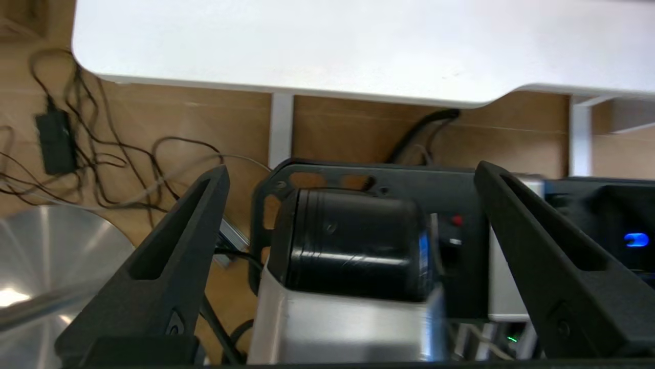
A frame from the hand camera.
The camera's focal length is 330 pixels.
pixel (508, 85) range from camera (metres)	0.330
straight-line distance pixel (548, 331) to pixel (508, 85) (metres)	0.307
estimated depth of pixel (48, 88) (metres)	0.953
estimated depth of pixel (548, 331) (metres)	0.086
